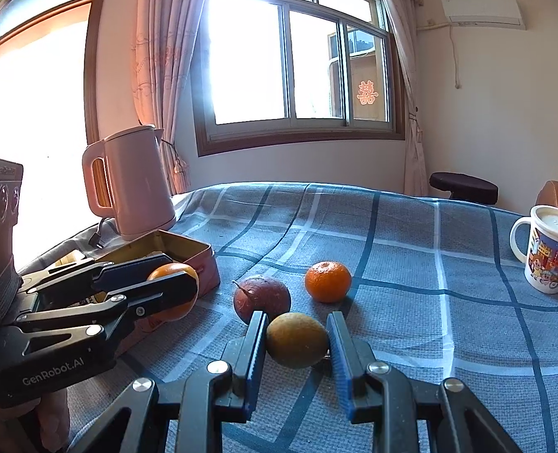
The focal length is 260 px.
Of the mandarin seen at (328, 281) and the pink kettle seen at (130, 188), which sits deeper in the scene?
pink kettle

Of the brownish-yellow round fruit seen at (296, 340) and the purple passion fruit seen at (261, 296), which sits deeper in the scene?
purple passion fruit

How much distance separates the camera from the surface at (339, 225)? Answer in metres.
0.401

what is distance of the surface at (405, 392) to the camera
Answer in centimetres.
5.6

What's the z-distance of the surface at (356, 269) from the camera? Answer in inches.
11.9

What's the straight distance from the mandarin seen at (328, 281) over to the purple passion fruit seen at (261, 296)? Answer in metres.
0.073

